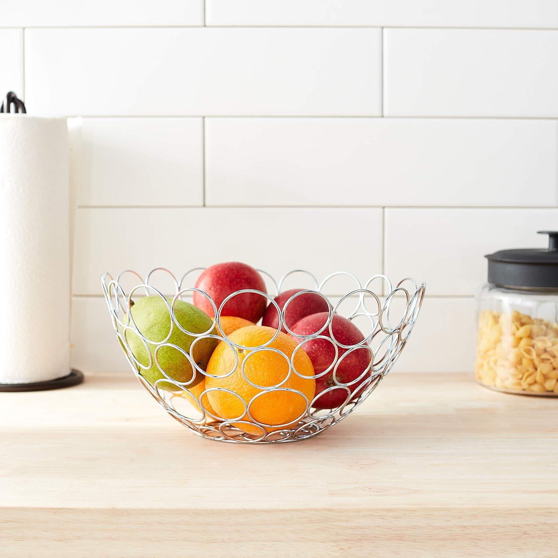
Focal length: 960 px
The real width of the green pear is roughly 6.8 cm.
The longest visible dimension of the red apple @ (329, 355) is 7.6 cm.
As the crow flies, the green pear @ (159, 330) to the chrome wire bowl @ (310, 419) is 16.2 cm.
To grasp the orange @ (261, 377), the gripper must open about 8.4 cm.
